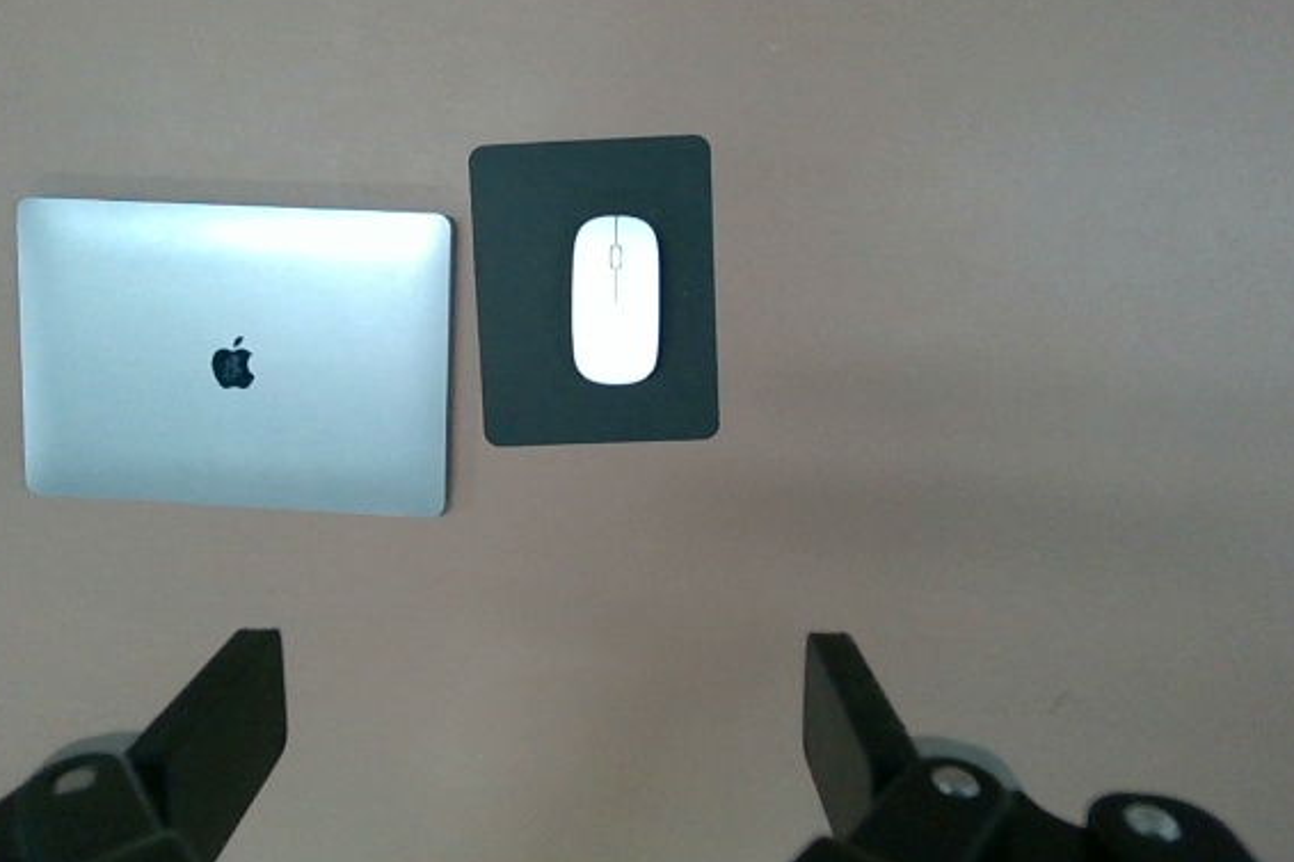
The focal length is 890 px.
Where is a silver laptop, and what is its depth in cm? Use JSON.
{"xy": [222, 355], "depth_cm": 61.5}
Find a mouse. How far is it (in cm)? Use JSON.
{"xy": [616, 252], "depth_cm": 59.5}
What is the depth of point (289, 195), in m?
0.609
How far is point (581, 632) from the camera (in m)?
0.637
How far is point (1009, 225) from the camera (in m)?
0.598
